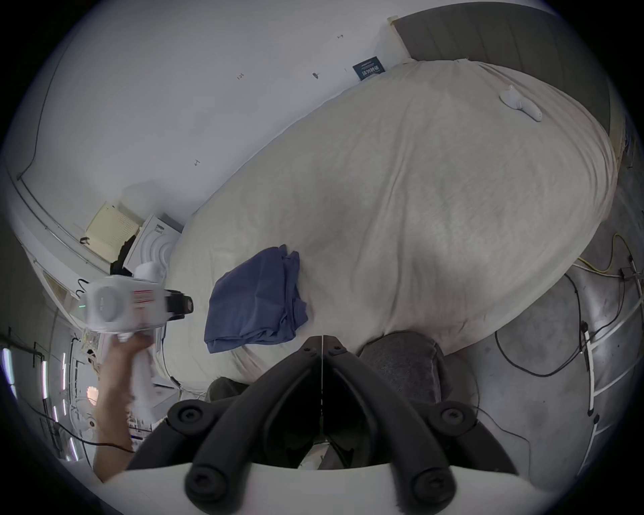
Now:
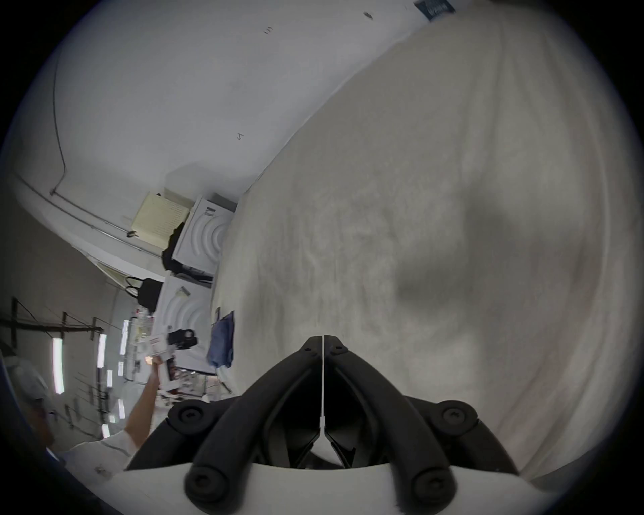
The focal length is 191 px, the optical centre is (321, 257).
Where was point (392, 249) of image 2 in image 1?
[289, 213]
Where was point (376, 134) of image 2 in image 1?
[292, 161]
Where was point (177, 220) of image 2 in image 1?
[128, 234]
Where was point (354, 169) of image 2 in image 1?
[276, 182]
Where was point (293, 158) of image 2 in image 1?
[237, 182]
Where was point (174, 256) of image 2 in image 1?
[125, 265]
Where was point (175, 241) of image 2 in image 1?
[126, 252]
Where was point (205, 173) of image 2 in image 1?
[159, 193]
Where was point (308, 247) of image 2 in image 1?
[243, 229]
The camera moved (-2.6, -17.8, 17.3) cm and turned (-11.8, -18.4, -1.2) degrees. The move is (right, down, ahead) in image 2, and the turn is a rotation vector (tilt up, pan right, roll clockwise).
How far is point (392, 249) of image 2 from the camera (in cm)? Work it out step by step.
Same point in image 1: (289, 213)
Lens distortion: small
Corrected for the turn = (289, 213) rotated by (11.8, 18.4, 1.2) degrees = (352, 169)
Shift in y = 169 - 249 = -80 px
Pixels from centre = 169 - 257 = -88 px
Depth = (focal length · move down - pixels from centre · move ahead) / shift = (191 · (-17.8) - (-88) · 17.3) / (-80) = (-3399.8 - (-1522.4)) / (-80) = -1877.4 / (-80) = 23.5 cm
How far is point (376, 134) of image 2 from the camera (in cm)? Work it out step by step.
Same point in image 1: (292, 161)
Lens distortion: too large to triangulate
Depth by eye ≈ 32.5 cm
